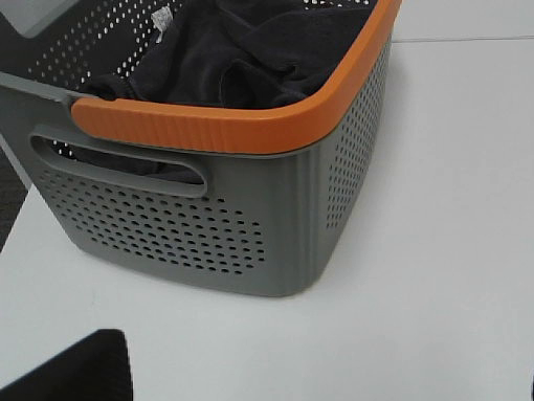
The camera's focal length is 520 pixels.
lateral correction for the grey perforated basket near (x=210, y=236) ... left
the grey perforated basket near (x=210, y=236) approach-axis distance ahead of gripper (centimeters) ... 23.9
